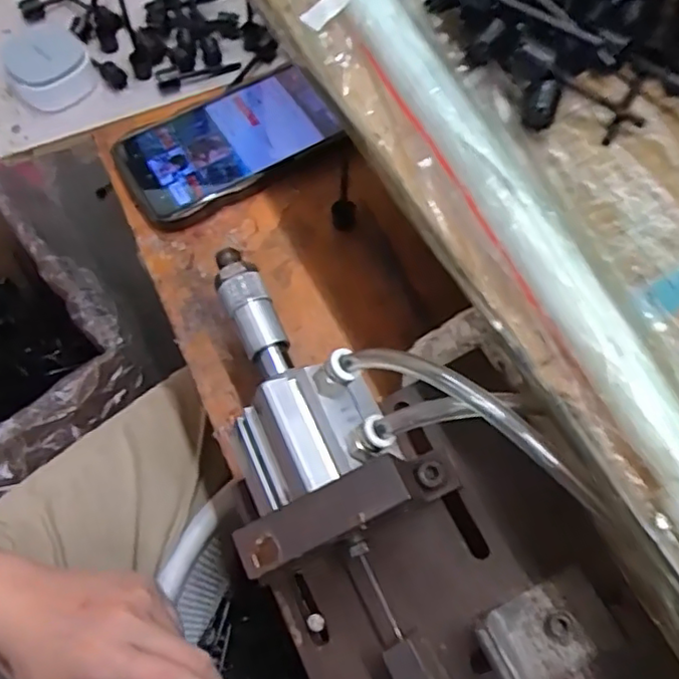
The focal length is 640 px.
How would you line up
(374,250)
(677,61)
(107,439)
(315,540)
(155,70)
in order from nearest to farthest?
(315,540) < (677,61) < (374,250) < (155,70) < (107,439)

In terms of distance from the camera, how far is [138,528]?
1.576 ft

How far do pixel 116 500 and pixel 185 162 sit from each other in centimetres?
26.1

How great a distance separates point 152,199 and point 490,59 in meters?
0.229

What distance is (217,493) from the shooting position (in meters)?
0.512

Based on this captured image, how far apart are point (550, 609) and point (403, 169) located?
198mm

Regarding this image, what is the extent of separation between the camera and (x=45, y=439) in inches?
24.96

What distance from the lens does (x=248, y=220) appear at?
41.3 cm

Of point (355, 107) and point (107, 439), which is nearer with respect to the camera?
point (355, 107)

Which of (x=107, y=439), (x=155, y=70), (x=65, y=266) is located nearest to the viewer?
(x=155, y=70)

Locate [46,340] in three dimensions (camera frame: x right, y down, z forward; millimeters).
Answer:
(-399, 1, 865)

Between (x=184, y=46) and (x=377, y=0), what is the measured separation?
0.227 meters

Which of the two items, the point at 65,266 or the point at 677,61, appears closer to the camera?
the point at 677,61

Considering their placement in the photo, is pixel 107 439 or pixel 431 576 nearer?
pixel 431 576

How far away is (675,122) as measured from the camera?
0.278 m

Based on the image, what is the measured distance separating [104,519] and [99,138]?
0.914 ft

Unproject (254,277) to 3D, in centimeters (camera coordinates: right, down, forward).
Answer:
(-4.2, -3.1, 31.7)

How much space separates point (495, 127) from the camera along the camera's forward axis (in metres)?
0.264

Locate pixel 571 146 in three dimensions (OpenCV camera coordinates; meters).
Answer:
(0.099, -0.083, 0.273)

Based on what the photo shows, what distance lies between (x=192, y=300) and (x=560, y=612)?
26.4 cm

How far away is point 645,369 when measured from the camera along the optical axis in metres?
0.211

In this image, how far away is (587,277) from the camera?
22.9cm

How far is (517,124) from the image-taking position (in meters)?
0.270
